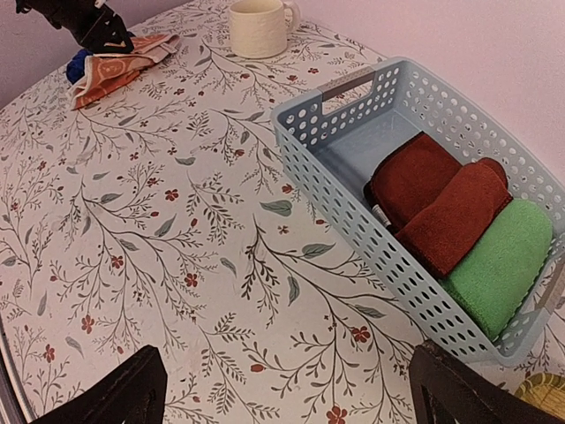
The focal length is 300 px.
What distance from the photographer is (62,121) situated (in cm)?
41.1

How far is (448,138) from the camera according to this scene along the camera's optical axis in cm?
33.5

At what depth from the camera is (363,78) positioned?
300 millimetres

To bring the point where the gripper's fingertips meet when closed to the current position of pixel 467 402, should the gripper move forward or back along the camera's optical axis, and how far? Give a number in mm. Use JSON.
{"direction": "back", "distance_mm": 34}

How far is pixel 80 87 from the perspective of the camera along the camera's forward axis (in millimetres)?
403

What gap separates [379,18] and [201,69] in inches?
12.48

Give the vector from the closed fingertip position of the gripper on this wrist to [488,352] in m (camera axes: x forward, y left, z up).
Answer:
(0.065, -0.139, -0.045)

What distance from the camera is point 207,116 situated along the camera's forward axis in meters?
0.390

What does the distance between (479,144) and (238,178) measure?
28.5cm

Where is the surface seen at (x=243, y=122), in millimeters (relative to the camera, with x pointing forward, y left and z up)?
(380, 53, 115)

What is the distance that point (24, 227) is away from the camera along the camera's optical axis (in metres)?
0.302

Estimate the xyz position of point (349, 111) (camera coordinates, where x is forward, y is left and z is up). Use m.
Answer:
(0.328, -0.075, 0.113)

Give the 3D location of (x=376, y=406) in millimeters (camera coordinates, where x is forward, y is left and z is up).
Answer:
(208, -78, -166)

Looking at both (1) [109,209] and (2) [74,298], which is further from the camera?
(1) [109,209]

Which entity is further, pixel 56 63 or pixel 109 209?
pixel 56 63

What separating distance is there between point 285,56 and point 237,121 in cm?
18.1

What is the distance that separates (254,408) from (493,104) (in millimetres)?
498

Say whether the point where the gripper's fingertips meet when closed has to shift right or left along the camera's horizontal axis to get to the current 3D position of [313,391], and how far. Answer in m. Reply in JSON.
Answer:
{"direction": "right", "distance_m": 0.023}

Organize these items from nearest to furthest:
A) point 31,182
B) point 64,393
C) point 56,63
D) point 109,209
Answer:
point 64,393 < point 109,209 < point 31,182 < point 56,63

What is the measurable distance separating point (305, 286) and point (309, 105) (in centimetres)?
17.2

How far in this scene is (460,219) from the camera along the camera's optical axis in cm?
23.2

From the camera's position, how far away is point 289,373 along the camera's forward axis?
0.227m

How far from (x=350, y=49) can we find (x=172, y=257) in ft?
1.483

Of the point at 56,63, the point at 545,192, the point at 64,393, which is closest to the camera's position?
the point at 64,393

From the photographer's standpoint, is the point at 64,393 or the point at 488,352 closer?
the point at 488,352

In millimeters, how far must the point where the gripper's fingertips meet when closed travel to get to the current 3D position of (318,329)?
164

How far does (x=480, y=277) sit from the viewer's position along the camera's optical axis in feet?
0.658
